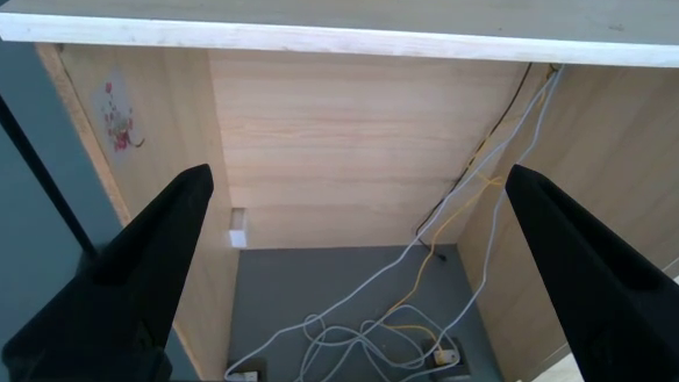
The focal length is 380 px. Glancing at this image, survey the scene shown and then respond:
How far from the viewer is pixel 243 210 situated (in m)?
1.108

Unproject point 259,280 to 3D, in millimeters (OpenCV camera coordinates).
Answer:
(-241, 274, 1191)

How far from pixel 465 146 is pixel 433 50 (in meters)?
0.819

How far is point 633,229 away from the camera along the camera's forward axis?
710 millimetres

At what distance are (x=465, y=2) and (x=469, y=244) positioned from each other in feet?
3.392

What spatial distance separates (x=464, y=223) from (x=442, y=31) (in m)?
1.069

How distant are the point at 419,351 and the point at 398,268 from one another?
25.6cm

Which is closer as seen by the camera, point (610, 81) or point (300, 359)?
point (610, 81)

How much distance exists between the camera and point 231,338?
1079mm

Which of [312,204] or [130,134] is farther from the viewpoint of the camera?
[312,204]

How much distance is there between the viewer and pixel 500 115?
3.222ft

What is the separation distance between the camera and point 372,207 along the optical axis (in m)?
1.181

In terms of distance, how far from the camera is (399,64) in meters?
0.854

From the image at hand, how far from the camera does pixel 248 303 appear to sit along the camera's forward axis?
44.85 inches

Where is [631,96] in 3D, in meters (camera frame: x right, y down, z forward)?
(0.519, -0.167, 0.706)

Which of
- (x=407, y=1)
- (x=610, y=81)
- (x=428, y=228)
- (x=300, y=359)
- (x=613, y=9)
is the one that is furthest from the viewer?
(x=428, y=228)

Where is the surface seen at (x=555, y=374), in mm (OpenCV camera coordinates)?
(515, 439, 945)

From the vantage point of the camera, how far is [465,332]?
1162 millimetres

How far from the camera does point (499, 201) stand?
3.580 ft

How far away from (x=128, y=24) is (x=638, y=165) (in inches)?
31.47

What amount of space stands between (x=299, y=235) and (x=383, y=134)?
44.7 centimetres

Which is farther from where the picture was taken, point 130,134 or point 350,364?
point 350,364

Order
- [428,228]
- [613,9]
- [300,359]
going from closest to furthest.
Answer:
[613,9]
[300,359]
[428,228]
